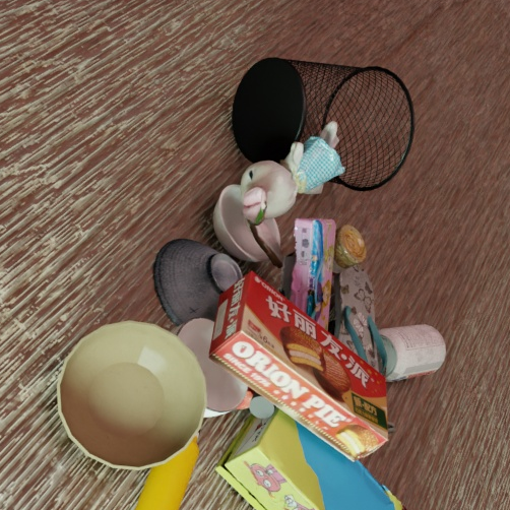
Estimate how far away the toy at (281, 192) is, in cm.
120.1
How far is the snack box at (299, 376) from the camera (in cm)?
109.6
